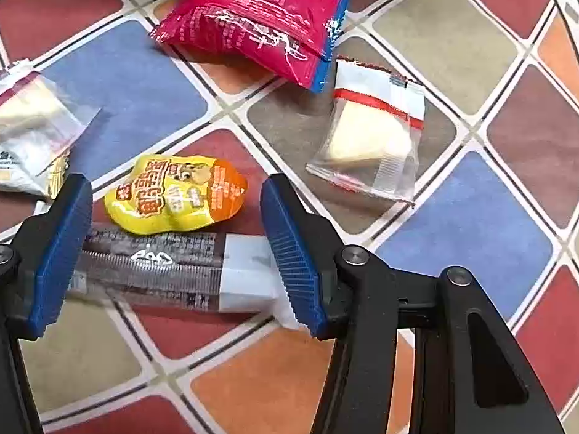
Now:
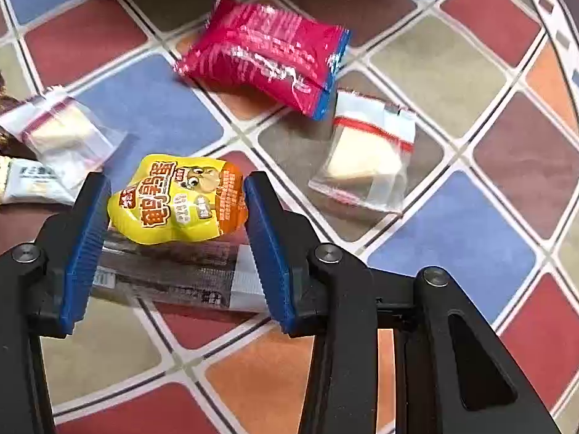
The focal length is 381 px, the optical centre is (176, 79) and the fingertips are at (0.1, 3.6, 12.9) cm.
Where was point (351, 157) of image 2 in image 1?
[355, 136]
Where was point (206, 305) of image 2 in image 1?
[191, 308]
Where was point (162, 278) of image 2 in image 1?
[140, 280]
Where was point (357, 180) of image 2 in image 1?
[362, 162]
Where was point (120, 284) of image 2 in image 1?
[93, 287]
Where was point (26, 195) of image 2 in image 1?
out of view
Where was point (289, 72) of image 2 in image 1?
[282, 38]
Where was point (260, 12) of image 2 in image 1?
out of view
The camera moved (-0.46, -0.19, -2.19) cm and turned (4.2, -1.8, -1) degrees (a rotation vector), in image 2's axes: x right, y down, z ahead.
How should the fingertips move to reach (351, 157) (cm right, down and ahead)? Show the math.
Same point in image 1: (355, 136)
Lens distortion: too large to triangulate
Estimated depth ≈ 14.3 cm
Right of the camera ≈ 7.2 cm
Down from the camera ≈ 3.2 cm
Offset = (right, down, depth) - fingertips = (7.2, 3.2, 14.3) - (0.1, 3.6, 12.9) = (7.1, -0.4, 1.4) cm
Between the fingers? no
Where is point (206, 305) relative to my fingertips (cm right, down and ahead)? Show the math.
Same point in image 1: (191, 308)
Lens distortion: significant, but it mostly cancels in the depth
Corrected for the turn = (191, 308) rotated by (-4.2, 1.8, 1) degrees = (200, 349)
Shift in y = 349 - 305 = 44 px
Pixels from centre = 349 - 79 = 270 px
Depth = (focal length · move down - pixels from centre · move ahead) / shift = (381 · (-0.19) - 270 · (-2.19)) / 44 = (-72.39 - (-591.3)) / 44 = 518.91 / 44 = 11.8 cm
Right of the camera ≈ 1.0 cm
Down from the camera ≈ 8.0 cm
Offset = (right, down, depth) - fingertips = (1.0, 8.0, 11.8) - (0.1, 3.6, 12.9) = (0.9, 4.4, -1.1) cm
Between the fingers? no
